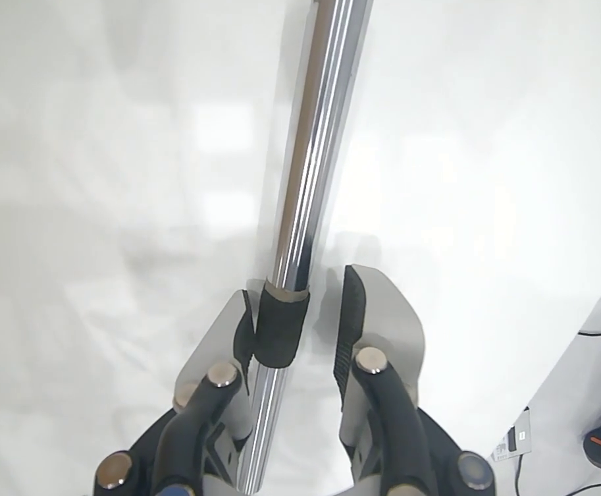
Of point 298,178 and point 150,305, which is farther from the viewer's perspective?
point 150,305

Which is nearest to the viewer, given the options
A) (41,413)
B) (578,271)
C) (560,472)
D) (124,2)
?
(124,2)

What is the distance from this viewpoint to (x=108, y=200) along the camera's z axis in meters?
0.118

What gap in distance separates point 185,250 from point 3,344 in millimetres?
109

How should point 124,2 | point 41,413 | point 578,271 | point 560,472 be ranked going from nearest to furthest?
1. point 124,2
2. point 578,271
3. point 41,413
4. point 560,472

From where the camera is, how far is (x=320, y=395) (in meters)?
0.152

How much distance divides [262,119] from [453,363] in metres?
0.135

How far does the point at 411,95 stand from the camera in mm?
104

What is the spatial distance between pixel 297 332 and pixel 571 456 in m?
1.473

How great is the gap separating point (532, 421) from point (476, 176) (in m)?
1.222

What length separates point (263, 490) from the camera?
0.183 meters

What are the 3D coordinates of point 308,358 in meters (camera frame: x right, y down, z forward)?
(0.002, 0.054, 0.144)

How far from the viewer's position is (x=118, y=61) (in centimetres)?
10.1

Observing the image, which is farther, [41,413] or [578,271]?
[41,413]

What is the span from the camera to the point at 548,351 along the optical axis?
0.141 meters

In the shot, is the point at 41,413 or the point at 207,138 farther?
the point at 41,413

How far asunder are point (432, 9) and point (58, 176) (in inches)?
5.36

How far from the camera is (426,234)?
12.1 centimetres

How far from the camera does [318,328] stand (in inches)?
5.45

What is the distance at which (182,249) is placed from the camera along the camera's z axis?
0.126 m

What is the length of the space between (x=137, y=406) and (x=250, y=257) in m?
0.108

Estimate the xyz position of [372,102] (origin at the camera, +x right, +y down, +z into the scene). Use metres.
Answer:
(0.022, -0.046, 0.105)

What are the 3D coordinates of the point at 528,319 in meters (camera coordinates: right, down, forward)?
(0.100, 0.033, 0.135)
